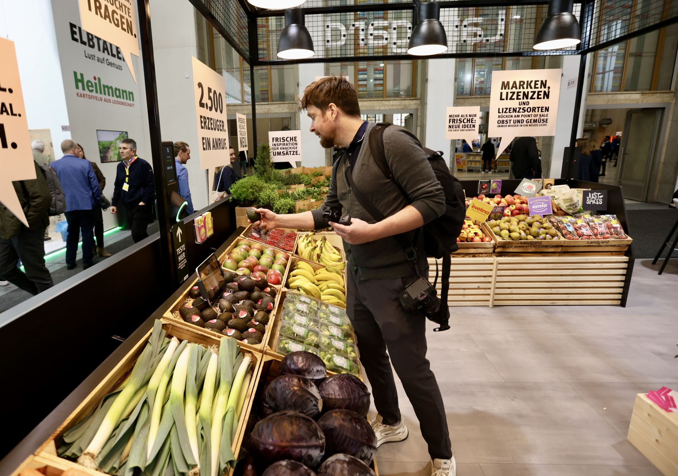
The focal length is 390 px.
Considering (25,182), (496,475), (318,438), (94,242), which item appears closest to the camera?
(318,438)

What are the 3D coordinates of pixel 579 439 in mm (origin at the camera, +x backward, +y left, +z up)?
(-2287, -1413, -1180)

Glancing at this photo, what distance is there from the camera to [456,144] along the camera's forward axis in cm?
1208

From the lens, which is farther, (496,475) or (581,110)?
(581,110)

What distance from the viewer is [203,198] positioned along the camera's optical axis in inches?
346

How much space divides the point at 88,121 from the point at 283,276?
568 cm

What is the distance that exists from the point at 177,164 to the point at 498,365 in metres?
4.67

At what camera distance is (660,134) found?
10.2 meters

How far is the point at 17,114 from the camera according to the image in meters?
1.24

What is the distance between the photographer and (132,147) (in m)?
5.09

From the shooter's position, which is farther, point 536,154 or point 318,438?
point 536,154

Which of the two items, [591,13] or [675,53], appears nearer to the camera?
[591,13]

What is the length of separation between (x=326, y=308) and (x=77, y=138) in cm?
589

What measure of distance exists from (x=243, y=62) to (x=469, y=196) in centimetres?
870

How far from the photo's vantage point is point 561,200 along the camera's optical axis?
4.54 m

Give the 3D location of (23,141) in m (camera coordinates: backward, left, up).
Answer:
(-1.26, 1.02, 0.31)

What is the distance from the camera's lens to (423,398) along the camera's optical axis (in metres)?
1.80

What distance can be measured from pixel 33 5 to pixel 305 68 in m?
5.96

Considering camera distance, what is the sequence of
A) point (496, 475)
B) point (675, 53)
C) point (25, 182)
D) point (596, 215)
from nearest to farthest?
point (496, 475), point (25, 182), point (596, 215), point (675, 53)

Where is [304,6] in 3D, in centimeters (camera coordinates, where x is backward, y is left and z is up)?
(-677, 60, 402)

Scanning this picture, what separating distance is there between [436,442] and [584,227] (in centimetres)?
335

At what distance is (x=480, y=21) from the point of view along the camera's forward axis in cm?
916

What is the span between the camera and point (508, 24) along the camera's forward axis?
372 inches
